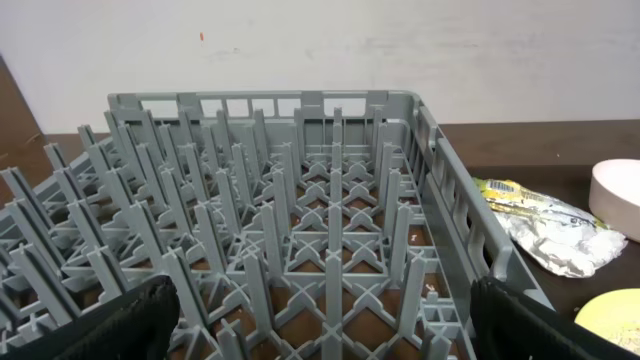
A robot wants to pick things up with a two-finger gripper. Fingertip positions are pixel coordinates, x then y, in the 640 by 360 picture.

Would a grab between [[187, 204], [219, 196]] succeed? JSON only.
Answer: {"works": false, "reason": "misses"}

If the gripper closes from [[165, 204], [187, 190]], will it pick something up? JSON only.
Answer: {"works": true}

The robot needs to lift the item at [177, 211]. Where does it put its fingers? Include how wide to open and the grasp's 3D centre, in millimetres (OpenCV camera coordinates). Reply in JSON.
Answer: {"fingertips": [[158, 200], [191, 192]], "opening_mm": 31, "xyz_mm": [-146, 16, 322]}

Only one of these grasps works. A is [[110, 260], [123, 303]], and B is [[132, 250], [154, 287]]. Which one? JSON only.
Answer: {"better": "A", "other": "slips"}

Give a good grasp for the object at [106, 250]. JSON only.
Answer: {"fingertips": [[81, 298], [143, 267]]}

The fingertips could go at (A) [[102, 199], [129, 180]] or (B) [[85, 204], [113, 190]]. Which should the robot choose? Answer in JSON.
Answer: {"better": "A", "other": "finger_hits_object"}

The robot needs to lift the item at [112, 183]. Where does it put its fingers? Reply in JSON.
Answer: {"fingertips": [[105, 196], [131, 183]]}

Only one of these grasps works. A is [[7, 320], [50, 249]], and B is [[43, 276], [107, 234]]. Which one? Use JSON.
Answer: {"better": "A", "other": "finger_hits_object"}

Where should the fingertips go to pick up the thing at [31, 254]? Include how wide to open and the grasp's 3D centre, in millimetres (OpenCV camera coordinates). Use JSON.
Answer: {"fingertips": [[8, 297], [72, 262]], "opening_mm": 36, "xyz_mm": [-186, 66, 214]}

